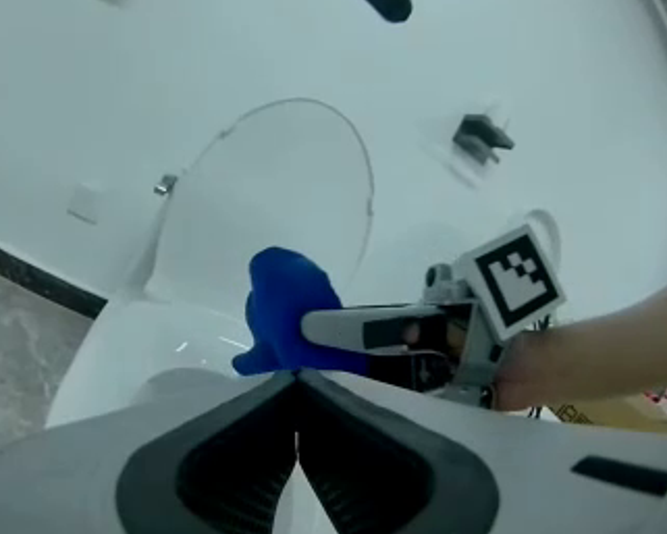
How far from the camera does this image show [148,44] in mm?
561

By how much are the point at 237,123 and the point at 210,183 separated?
0.364 feet

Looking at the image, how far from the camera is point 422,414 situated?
0.087m

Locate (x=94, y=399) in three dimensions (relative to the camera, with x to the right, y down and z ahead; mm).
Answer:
(-232, 144, 255)

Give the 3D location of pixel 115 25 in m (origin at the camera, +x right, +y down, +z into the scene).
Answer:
(-0.522, -0.584, 0.511)

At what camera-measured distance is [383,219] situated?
0.974 m

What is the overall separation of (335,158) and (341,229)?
128mm

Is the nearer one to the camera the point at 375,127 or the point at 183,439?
the point at 183,439

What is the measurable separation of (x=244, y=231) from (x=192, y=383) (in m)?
0.251

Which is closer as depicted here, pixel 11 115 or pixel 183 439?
pixel 183 439

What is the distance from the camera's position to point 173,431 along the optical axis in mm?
69

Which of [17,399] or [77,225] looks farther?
[77,225]

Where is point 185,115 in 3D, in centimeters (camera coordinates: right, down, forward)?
(-36.4, -37.7, 66.7)

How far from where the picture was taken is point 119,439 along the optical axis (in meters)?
0.062

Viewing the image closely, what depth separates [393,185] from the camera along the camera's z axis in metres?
0.937

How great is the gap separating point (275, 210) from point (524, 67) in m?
1.062

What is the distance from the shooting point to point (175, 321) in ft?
1.369

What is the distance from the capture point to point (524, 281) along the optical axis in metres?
0.210

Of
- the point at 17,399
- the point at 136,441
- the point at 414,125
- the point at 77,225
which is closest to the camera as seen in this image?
the point at 136,441

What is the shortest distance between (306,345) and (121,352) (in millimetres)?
243

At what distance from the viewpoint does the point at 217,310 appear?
513 millimetres

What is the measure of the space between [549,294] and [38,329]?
40.86 inches

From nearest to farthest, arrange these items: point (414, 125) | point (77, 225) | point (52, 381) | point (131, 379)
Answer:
1. point (131, 379)
2. point (52, 381)
3. point (77, 225)
4. point (414, 125)
